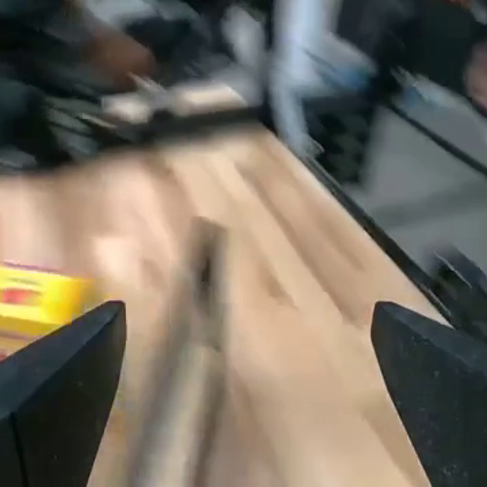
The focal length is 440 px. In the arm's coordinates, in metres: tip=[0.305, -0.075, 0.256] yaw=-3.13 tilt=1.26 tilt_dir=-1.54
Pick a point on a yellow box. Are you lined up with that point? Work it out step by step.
Yellow box: at (18, 302)
Going straight down, the gripper lands: below the picture
Gap right in the picture ≈ -0.154 m
Gap up in the picture ≈ 0.142 m
Picture right, in the arm's axes = (cos(yaw), sin(yaw)) = (cos(-3.13), sin(-3.13)) = (-1.000, -0.012)
Picture up, in the arm's axes = (-sin(yaw), cos(yaw)) = (0.012, -1.000)
Move = gap right × picture right + gap up × picture up = -0.154 × (-1.000, -0.012) + 0.142 × (0.012, -1.000) = (0.156, -0.140) m
New position = tip + move = (0.305, -0.075) + (0.156, -0.140) = (0.461, -0.215) m
Length of the move = √(0.156² + (-0.140)²) = 0.210 m
Lined up (within 0.02 m)? 0.210 ≥ 0.02, so no
